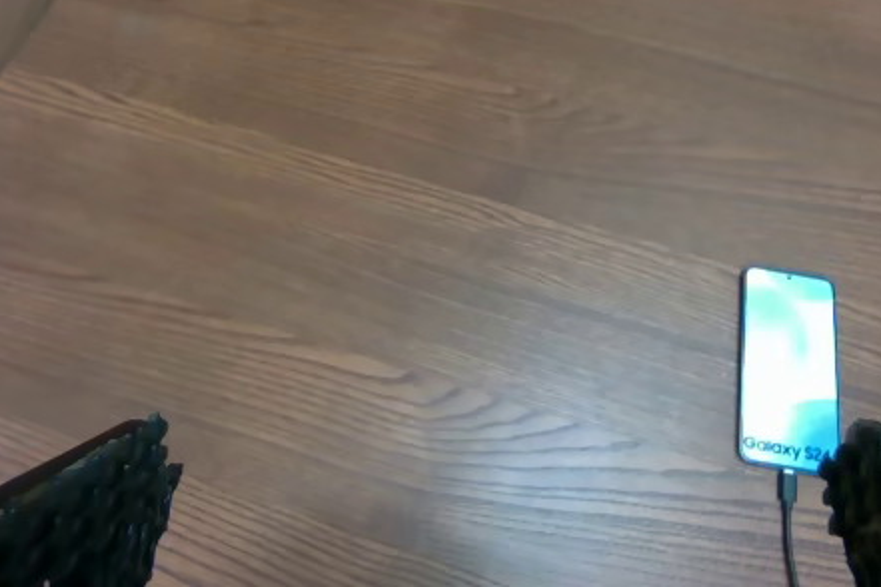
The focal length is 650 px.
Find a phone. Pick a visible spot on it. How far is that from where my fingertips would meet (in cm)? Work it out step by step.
Where the fingertips would meet: pixel (473, 459), depth: about 9.5 cm
Phone: pixel (790, 404), depth: about 50.2 cm
Ahead = object depth - fingertip depth = 50.2 - 9.5 = 40.7 cm
Right of the fingertips: about 24.2 cm
Down from the fingertips: about 10.2 cm
Distance = sqrt(ahead^2 + right^2 + down^2) = sqrt(40.7^2 + 24.2^2 + 10.2^2) = 48.4 cm
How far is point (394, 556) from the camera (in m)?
0.46
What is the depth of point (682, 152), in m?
0.59
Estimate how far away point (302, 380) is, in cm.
50.1
